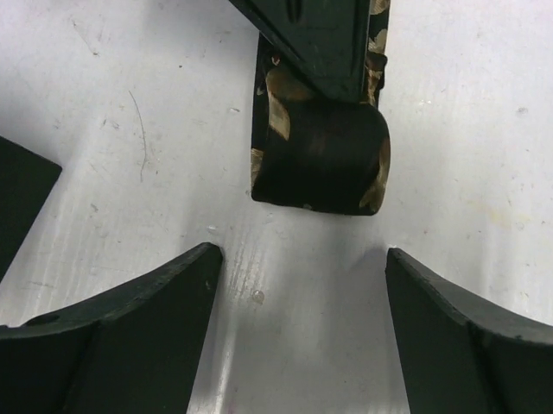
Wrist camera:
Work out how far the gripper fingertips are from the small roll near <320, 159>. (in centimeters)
3.9 centimeters
